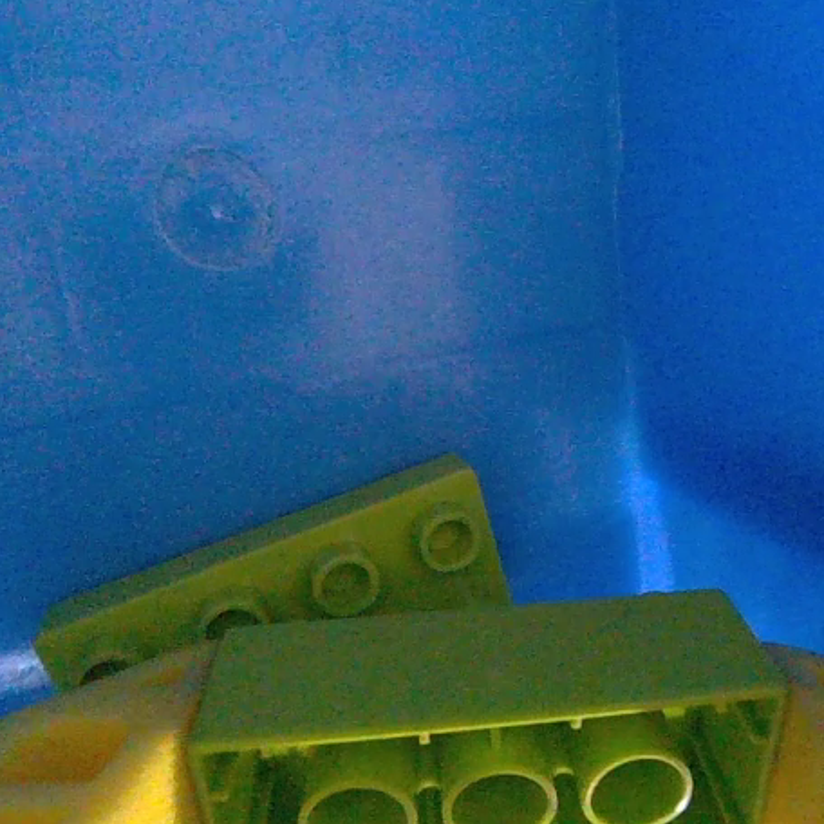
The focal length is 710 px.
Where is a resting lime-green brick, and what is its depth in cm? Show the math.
Pixel: (284, 588)
Edges: (47, 613), (488, 527)
Span in the image = √((488 - 47)² + (613 - 527)²) = 449 px
Physical span ≈ 6.2 cm
Depth = focal length · physical span / span in the image = 710 · 6.2 / 449 = 9.8 cm
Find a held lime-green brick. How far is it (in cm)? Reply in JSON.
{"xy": [490, 676], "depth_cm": 7.6}
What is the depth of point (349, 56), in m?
0.10
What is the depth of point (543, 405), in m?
0.12
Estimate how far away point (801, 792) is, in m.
0.07
